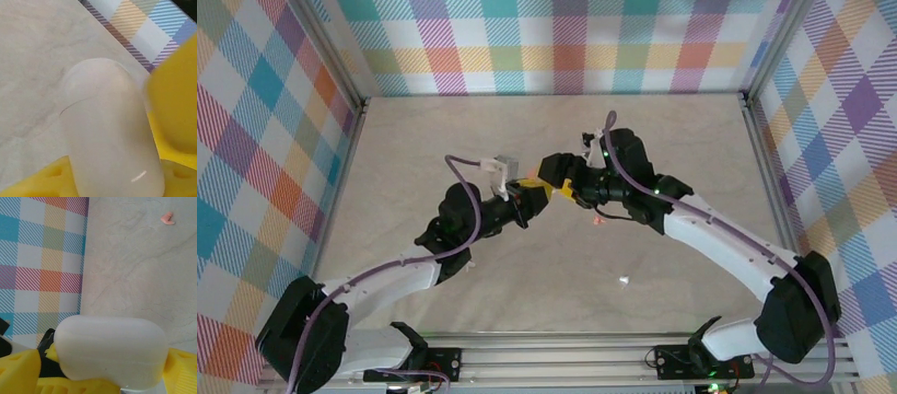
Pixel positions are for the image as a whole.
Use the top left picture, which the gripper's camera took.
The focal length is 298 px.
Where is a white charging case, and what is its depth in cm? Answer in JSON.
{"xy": [108, 140], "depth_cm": 6.2}
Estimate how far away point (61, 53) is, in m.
0.57
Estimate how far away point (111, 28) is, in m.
0.85
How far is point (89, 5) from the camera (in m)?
0.88
